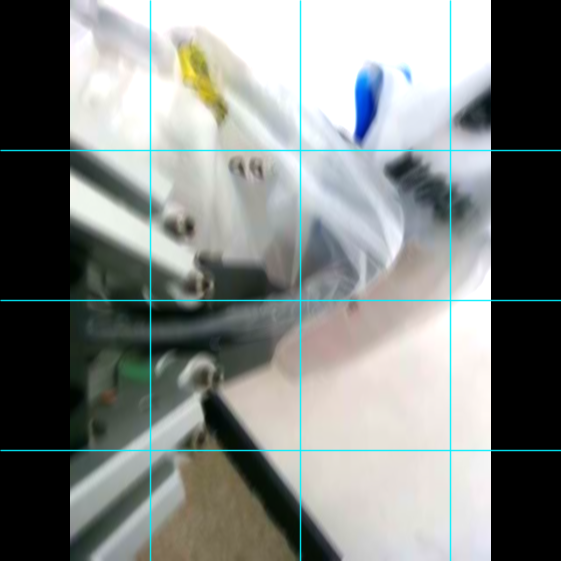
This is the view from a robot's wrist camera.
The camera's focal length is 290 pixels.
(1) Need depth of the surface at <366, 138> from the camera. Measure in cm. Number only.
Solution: 24.9
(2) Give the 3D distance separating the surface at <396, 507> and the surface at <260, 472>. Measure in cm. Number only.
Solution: 15.1
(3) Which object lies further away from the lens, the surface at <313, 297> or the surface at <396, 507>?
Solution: surface at <396, 507>
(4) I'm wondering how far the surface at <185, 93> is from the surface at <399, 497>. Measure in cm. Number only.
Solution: 43.7
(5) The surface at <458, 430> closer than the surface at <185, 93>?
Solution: no
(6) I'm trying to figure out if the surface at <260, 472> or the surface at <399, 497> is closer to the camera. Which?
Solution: surface at <399, 497>
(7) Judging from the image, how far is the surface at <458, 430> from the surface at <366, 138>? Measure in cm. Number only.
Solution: 31.4
